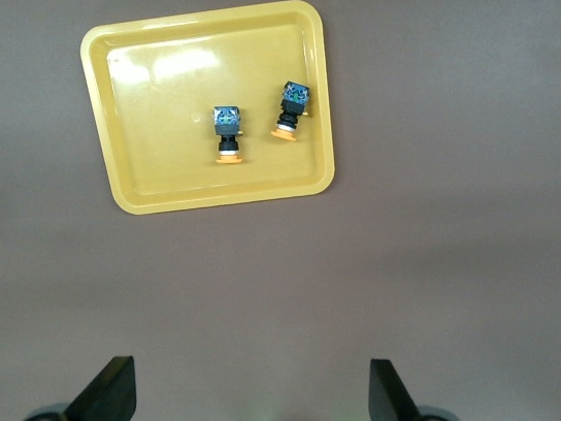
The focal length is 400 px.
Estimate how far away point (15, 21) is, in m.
0.563
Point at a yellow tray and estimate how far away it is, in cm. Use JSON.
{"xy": [160, 73], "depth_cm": 58.1}
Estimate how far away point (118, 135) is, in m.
0.600
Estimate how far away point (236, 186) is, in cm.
62.2
